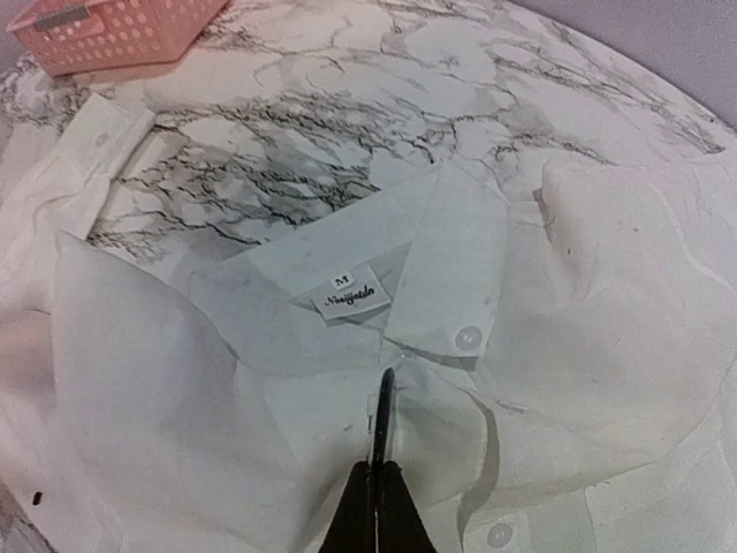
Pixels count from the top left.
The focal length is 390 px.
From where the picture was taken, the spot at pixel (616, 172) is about 22.2 centimetres away.
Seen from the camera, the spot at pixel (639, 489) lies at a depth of 14.6 centimetres.
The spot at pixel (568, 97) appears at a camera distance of 25.4 centimetres.
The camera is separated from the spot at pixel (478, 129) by 23.7 centimetres.
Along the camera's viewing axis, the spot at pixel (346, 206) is 21.1 centimetres out.
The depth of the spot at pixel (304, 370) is 16.9 centimetres.
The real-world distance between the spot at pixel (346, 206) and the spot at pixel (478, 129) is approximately 10.5 centimetres.
